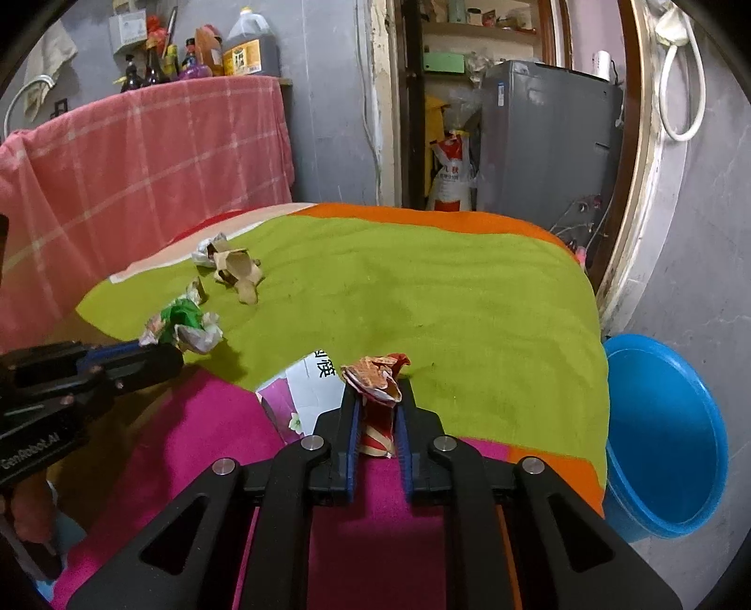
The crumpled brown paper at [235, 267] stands 3 cm high.
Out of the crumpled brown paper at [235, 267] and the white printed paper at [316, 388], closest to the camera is the white printed paper.
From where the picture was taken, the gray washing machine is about 73 cm away.
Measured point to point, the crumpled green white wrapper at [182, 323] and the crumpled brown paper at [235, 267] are 11 cm apart.
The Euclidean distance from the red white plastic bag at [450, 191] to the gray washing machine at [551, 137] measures 75 cm.
